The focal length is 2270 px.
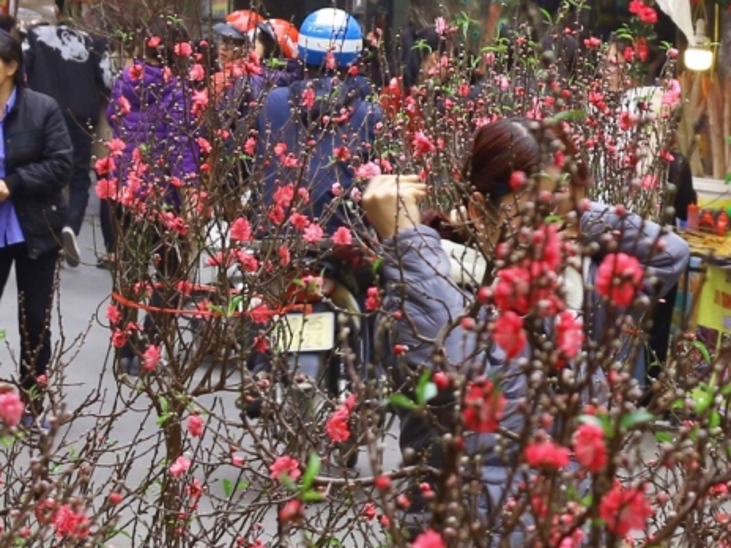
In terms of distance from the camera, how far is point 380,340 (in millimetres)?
5204

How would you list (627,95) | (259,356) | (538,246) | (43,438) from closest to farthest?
(538,246) < (43,438) < (259,356) < (627,95)

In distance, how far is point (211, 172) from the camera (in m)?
6.92

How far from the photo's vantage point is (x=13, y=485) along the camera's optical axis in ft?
14.6

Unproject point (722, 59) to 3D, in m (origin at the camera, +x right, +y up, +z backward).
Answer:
(1.59, 0.96, -10.19)

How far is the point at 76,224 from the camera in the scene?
1301cm

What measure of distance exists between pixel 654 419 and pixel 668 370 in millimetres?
837

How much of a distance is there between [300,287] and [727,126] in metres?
3.92

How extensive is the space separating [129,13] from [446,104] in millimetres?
8380

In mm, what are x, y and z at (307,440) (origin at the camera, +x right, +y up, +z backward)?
(-111, -318, -4359)

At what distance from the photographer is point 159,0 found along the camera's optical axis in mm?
16264

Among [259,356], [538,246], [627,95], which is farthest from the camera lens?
[627,95]

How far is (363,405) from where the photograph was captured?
9.82ft

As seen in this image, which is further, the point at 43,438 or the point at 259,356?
the point at 259,356

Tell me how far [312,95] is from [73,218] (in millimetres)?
4874

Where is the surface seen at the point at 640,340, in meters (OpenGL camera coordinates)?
(0.37, -0.09, -3.08)

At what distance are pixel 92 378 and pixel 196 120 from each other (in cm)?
292

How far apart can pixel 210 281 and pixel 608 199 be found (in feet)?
4.46

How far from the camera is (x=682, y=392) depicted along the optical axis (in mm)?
3127

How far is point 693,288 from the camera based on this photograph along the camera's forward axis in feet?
30.5

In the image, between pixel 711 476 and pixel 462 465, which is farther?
pixel 711 476

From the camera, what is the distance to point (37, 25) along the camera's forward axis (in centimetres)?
1448
